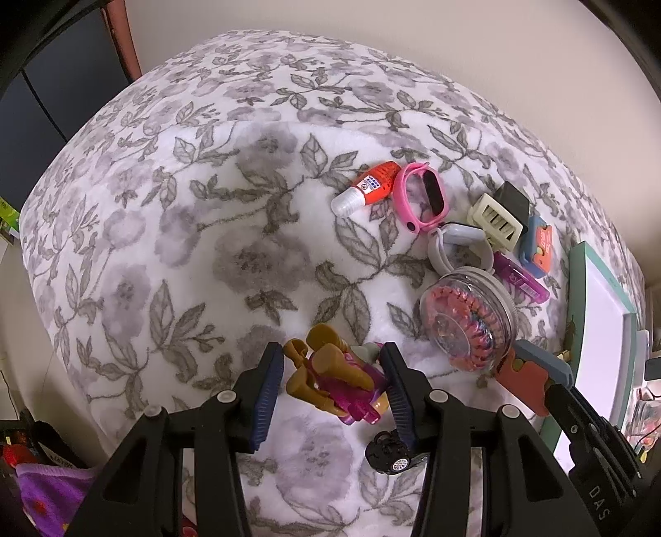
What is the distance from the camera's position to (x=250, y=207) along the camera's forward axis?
202 mm

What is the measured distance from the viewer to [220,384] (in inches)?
6.31

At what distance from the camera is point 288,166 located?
21.8 cm

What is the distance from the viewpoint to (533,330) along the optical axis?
0.618 feet

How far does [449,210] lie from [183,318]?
25.2 cm

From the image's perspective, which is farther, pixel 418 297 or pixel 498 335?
pixel 418 297

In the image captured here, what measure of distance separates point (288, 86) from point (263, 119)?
0.089m

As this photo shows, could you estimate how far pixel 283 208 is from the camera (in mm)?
204

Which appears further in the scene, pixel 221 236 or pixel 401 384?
pixel 221 236

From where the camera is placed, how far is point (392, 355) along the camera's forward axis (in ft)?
0.336

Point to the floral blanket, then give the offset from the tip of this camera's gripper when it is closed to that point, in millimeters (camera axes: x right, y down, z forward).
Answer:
[231, 256], offset (-76, -56, 58)

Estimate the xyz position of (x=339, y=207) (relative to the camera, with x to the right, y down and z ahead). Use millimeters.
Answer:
(8, -61, 194)

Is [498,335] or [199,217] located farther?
[199,217]

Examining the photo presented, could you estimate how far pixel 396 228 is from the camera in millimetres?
207

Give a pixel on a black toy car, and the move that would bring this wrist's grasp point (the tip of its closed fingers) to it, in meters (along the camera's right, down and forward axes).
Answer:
(393, 455), offset (0.040, 0.074, 0.001)

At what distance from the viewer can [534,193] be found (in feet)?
0.795

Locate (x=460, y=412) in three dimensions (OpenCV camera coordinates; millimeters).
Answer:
(41, 40, 65)

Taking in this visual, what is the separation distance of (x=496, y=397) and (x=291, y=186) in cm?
25.9

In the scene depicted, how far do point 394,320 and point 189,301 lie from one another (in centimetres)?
15.7
